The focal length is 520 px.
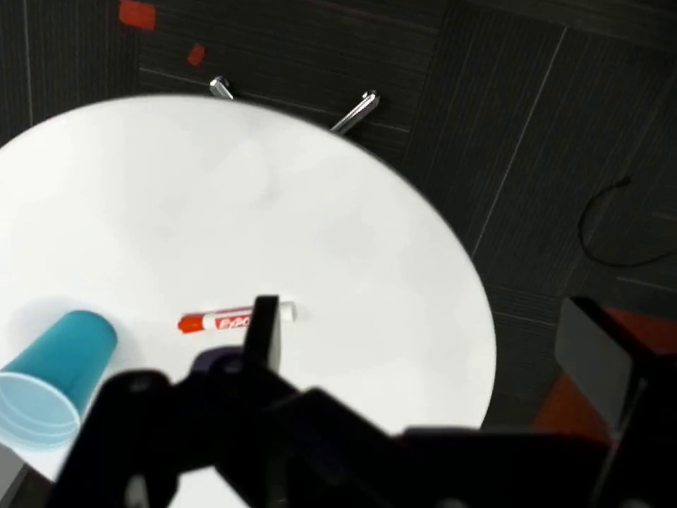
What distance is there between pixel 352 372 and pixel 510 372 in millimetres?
1168

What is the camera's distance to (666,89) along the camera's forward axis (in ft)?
3.928

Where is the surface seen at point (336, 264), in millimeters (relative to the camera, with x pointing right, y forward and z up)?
(-3, 491, -10)

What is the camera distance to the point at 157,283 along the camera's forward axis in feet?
1.663

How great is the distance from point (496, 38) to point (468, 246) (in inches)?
20.01

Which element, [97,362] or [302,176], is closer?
[302,176]

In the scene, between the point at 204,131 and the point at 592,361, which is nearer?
the point at 592,361

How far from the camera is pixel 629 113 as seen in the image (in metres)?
1.223

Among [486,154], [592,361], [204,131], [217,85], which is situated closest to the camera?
[592,361]

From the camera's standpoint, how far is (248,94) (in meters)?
1.185

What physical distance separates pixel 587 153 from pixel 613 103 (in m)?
0.122

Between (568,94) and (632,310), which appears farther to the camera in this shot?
(632,310)

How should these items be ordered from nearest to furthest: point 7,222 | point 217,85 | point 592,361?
point 592,361 < point 7,222 < point 217,85

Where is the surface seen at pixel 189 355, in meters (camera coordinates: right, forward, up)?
(-0.161, 0.551, -0.110)

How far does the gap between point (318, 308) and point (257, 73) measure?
2.670ft

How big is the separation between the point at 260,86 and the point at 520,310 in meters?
0.925

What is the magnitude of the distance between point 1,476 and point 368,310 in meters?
1.105

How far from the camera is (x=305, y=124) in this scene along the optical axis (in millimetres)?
429

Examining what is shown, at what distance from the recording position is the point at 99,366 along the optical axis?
1.655 ft

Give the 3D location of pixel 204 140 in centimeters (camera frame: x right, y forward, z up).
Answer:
(-11.4, 43.4, 9.6)

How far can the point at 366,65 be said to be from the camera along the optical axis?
3.807ft

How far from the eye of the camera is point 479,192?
130.7cm

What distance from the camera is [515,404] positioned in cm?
164.8
